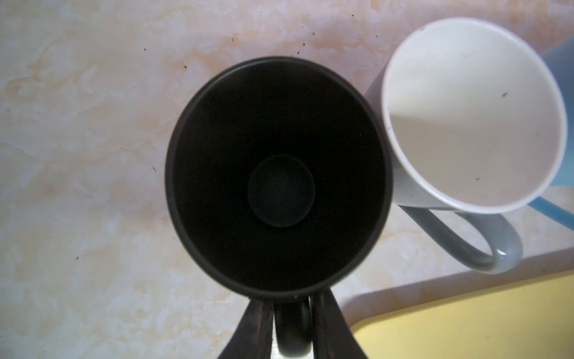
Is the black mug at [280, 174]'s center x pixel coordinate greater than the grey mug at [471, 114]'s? no
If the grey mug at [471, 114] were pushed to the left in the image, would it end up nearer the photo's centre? yes
